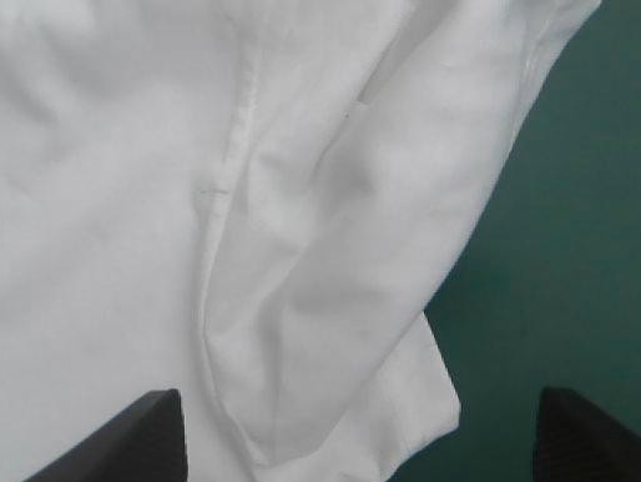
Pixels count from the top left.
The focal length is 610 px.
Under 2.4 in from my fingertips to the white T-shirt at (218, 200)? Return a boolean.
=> false
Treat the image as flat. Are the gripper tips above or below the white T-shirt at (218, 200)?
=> below
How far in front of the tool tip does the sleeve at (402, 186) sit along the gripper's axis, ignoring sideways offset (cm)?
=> 8.3
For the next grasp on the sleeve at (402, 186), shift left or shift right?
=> right
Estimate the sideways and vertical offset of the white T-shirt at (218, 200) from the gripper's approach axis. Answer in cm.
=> 4.7 left, 2.1 up
